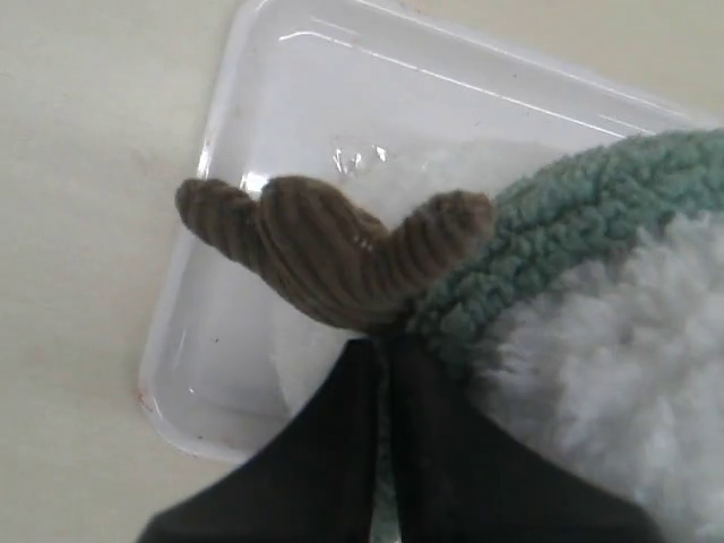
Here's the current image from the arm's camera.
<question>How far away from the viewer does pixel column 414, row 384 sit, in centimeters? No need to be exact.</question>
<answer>9</answer>
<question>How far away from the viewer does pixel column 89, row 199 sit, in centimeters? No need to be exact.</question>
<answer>22</answer>
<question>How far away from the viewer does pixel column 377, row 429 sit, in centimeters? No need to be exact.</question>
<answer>10</answer>
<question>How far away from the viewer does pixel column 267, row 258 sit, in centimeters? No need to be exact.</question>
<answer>10</answer>
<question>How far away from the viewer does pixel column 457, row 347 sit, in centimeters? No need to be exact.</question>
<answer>11</answer>
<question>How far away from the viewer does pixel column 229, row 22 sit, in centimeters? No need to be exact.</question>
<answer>22</answer>
